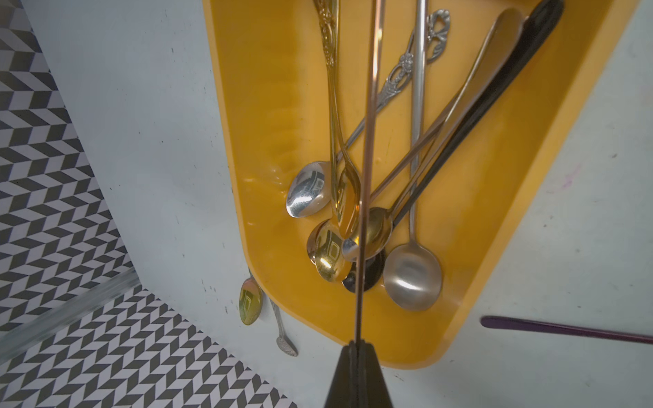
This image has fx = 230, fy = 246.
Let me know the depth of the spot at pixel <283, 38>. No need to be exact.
Roughly 6 inches.
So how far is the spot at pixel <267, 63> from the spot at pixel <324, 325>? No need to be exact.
Best guess: 7 inches.
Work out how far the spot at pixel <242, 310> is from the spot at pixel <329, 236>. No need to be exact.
About 9 inches.
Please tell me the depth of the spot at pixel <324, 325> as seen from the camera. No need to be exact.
The camera is 7 inches from the spot at pixel <324, 325>.
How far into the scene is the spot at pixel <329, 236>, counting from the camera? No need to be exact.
7 inches or so.
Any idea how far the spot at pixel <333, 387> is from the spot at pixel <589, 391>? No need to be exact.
Straight line: 10 inches.
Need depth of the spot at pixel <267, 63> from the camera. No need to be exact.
It's roughly 6 inches from the lens.
